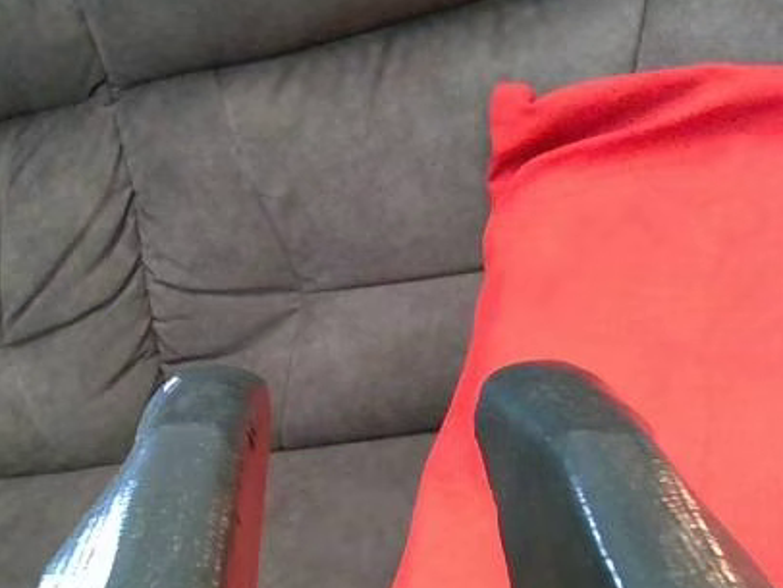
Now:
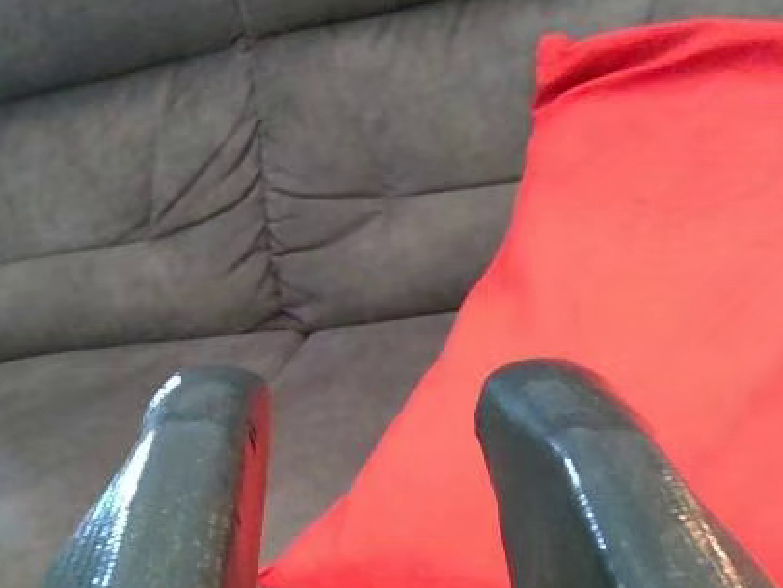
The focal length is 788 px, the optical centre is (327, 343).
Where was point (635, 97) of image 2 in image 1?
[627, 171]
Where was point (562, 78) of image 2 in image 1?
[526, 142]
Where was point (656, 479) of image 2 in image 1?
on the gripper
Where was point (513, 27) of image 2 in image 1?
[457, 74]
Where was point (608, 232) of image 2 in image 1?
[624, 396]
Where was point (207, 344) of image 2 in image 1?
[83, 481]
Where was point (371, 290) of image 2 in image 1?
[290, 409]
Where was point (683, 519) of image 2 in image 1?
on the gripper
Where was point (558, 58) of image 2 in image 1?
[519, 117]
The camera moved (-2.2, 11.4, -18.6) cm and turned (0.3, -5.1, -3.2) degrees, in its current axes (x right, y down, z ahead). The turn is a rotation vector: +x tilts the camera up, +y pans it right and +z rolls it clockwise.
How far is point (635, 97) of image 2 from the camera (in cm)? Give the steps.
Match in image 1: (627, 171)
Lens distortion: small
Without the rotation = (627, 171) rotated by (-0.3, 5.1, 3.2) degrees = (719, 188)
Shift in y = 188 - 97 = 91 px
Pixels from centre = 188 - 343 = -155 px
Depth = (focal length · move down - pixels from centre · move ahead) / shift = (788 · 11.4 - (-155) · (-18.6)) / 91 = (8983.2 - 2883) / 91 = 6100.2 / 91 = 67.0 cm
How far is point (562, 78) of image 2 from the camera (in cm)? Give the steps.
Match in image 1: (526, 142)
Lens distortion: small
Without the rotation = (526, 142) rotated by (-0.3, 5.1, 3.2) degrees = (613, 155)
Shift in y = 155 - 78 = 77 px
Pixels from centre = 155 - 343 = -188 px
Depth = (focal length · move down - pixels from centre · move ahead) / shift = (788 · 11.4 - (-188) · (-18.6)) / 77 = (8983.2 - 3496.8) / 77 = 5486.4 / 77 = 71.3 cm
